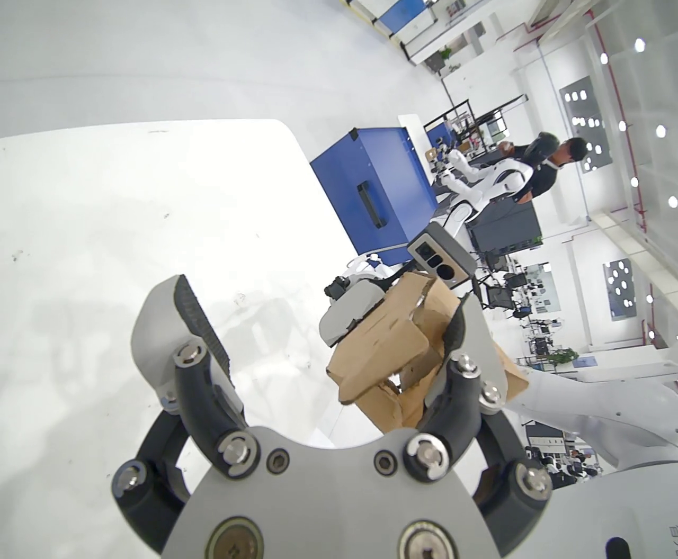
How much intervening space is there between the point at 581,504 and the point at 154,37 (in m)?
2.135

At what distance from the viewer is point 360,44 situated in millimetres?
3561

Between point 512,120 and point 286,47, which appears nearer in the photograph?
point 286,47

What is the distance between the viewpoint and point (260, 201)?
519mm

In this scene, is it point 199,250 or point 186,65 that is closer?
point 199,250

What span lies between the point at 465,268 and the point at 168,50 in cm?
183.5

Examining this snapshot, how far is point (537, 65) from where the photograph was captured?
5042mm

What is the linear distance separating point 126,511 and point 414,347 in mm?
113

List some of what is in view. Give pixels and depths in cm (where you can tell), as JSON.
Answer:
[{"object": "white table", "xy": [106, 202], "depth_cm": 31.5}, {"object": "carton", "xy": [380, 339]}]

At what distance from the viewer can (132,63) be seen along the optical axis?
106.1 cm

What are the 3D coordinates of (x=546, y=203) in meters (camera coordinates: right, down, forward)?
(5.024, -1.936, 5.632)

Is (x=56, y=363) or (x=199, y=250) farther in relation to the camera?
(x=199, y=250)

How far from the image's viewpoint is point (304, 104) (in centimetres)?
205.5

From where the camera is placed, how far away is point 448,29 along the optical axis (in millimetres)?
4495

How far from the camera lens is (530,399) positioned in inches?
16.20

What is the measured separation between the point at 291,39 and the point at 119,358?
9.700ft

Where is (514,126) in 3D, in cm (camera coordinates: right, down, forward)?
(408.9, -355.1, 533.4)

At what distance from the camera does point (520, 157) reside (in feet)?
6.349
